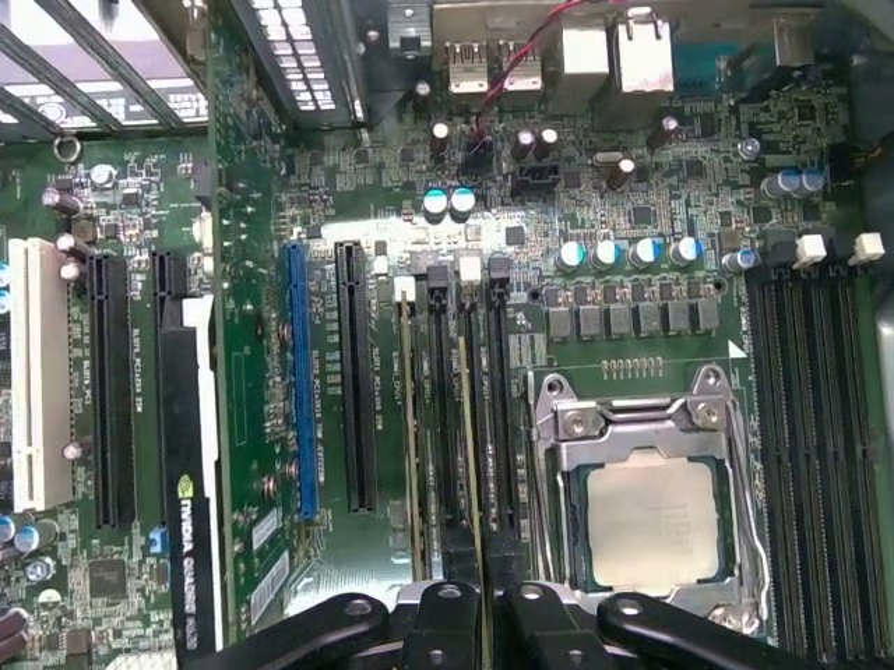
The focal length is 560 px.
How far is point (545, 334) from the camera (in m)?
0.193
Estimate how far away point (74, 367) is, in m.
0.185
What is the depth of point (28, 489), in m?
0.170
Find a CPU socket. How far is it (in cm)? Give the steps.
Location: (644, 505)
Edge pixels: (533, 509), (751, 497)
Size in the image = √((751 - 533)² + (509 - 497)²) = 218 px
Real size ≈ 7.6 cm
Distance = focal length × real size / size in the image = 560 × 7.6 / 218 = 19.5 cm
